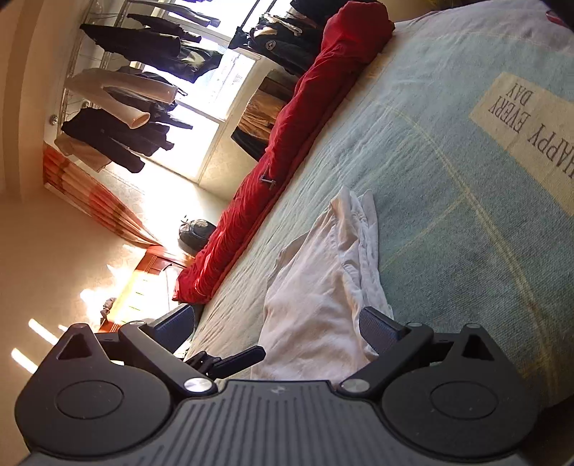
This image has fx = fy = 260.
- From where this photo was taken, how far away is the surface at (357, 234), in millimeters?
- 274 millimeters
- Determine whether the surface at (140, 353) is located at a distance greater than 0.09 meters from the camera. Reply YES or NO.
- NO
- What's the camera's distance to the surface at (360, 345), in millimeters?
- 185 millimeters
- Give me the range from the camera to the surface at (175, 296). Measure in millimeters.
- 1560 millimeters
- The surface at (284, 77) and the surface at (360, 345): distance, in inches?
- 81 inches
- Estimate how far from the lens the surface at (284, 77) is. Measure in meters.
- 1.75 meters
